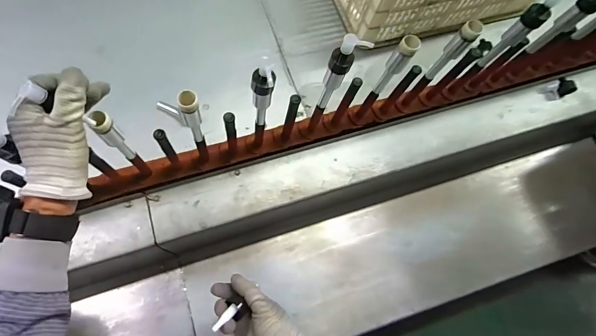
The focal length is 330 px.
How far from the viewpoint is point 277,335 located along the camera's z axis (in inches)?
16.55

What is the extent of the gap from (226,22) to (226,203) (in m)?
0.394

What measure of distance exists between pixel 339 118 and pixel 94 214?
465mm

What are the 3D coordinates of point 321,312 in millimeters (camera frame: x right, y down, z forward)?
(46, 311, 739)

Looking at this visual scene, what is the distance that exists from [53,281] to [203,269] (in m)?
0.399

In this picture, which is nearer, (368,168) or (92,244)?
(92,244)

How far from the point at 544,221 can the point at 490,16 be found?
60.0 cm

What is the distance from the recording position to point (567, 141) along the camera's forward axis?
954mm

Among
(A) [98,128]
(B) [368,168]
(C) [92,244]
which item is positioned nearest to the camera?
(A) [98,128]

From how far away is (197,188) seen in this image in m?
0.597

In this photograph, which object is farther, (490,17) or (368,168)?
(490,17)

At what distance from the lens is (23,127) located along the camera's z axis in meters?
0.292

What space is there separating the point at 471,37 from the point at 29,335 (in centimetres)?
63.0

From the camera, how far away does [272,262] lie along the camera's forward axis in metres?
0.750

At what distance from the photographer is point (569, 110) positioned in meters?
0.768

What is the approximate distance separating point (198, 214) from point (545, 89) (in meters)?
0.779

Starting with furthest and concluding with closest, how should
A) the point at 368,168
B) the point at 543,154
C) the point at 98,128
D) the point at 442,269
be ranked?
the point at 543,154 → the point at 442,269 → the point at 368,168 → the point at 98,128

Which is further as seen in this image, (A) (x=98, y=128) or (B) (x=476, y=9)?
(B) (x=476, y=9)

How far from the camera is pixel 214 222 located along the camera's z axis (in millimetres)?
583

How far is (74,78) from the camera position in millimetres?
297

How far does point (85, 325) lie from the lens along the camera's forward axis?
0.686 meters

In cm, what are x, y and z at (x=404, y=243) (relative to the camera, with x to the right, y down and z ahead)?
(24.2, 17.5, 81.7)

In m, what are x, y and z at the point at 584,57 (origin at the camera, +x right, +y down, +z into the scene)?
(0.603, -0.237, 0.776)
